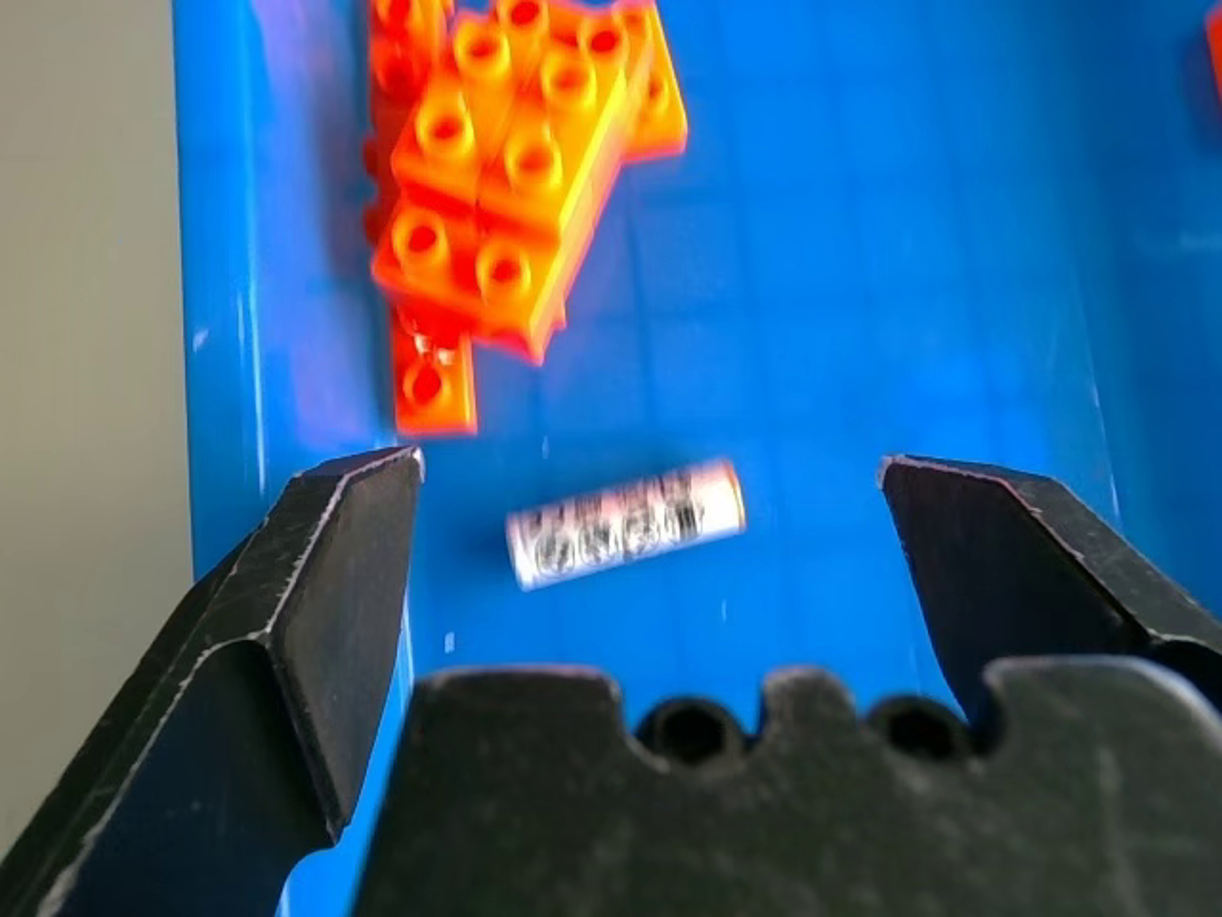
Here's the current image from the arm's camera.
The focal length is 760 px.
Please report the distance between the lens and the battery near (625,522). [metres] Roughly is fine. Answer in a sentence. The distance from the camera to the battery near (625,522) is 0.14 metres.
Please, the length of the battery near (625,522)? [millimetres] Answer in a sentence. Taking its longest dimension, the battery near (625,522) measures about 46 millimetres.
